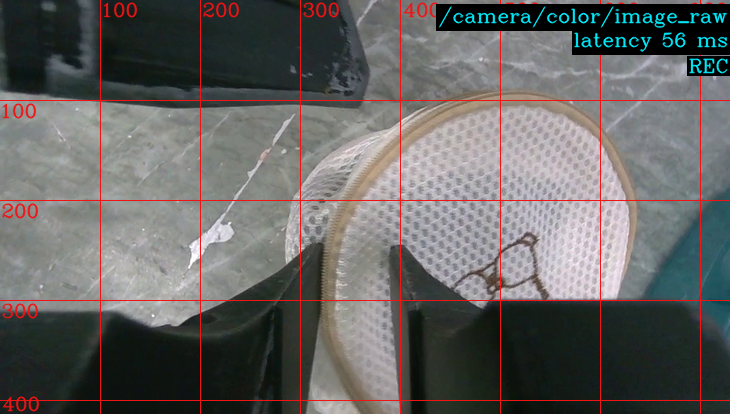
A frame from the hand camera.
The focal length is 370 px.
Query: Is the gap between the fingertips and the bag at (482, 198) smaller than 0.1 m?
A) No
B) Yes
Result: B
